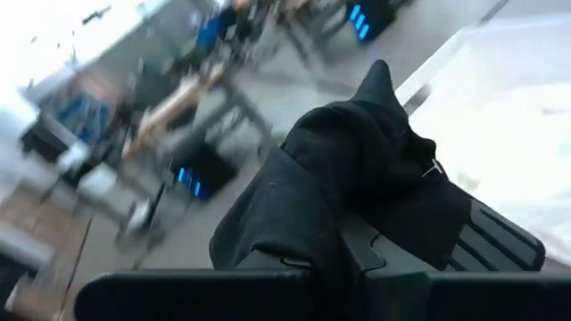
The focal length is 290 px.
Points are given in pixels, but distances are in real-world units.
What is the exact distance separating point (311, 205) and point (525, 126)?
0.401 metres

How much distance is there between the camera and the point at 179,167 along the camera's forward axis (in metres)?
2.526

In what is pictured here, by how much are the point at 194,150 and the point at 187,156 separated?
82 mm

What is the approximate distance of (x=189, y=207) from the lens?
290.2 centimetres

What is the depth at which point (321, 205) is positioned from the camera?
0.086m

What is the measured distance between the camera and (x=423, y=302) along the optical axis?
1.45 inches

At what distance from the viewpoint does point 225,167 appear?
2.659 metres

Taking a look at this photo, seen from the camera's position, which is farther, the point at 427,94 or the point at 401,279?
the point at 427,94

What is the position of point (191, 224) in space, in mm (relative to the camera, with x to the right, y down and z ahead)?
(-895, 574, 2688)

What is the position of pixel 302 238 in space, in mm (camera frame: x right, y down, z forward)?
(4, 18, 70)

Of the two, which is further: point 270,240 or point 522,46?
point 522,46

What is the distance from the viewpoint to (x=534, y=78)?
431 millimetres

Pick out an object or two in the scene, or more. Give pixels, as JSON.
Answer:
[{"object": "black garment", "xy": [358, 178]}]

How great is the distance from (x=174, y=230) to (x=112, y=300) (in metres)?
3.012

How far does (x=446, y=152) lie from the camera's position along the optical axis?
42.4 centimetres

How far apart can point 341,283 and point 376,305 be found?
19mm

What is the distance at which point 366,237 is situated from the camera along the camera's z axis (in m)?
0.071

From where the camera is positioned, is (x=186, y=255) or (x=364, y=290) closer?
(x=364, y=290)
